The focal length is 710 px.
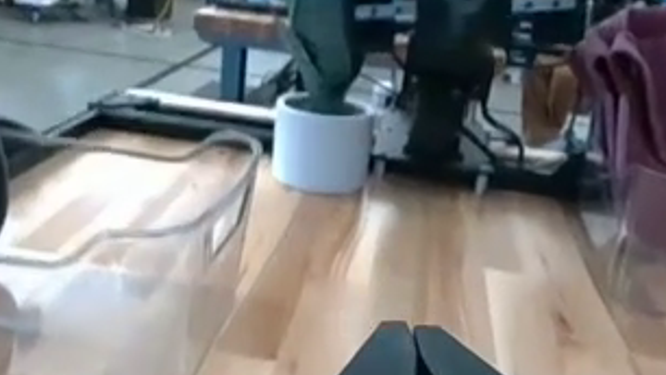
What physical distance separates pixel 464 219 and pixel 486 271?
0.09 meters

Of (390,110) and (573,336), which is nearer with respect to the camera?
(573,336)

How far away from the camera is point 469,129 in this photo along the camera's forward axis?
0.73 metres

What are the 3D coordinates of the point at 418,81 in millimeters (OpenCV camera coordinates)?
(87, -105, 717)

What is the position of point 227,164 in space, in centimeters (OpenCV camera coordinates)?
(-9.3, -1.9, 63.5)

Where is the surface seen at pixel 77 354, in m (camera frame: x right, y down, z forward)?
(-0.130, 0.085, 0.358)

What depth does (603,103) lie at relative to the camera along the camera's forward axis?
59.8cm

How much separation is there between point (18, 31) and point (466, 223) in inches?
160.29

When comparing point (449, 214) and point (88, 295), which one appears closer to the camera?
point (88, 295)

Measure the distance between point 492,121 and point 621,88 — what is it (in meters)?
0.19

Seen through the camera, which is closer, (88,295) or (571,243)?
(88,295)

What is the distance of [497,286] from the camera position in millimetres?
477

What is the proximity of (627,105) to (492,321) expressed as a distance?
0.866 feet

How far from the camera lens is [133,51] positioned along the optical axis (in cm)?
397.8

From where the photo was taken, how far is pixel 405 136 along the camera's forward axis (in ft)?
2.42

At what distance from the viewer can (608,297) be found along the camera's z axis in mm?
477

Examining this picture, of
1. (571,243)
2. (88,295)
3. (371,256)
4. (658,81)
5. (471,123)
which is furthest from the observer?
(471,123)

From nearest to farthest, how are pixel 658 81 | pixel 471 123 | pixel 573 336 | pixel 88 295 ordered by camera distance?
pixel 88 295
pixel 573 336
pixel 658 81
pixel 471 123

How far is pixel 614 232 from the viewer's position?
529 millimetres

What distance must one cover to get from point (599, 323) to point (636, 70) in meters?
0.26

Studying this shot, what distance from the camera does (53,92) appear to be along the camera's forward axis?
3.17 metres

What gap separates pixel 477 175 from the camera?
683 mm

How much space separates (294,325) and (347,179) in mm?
223
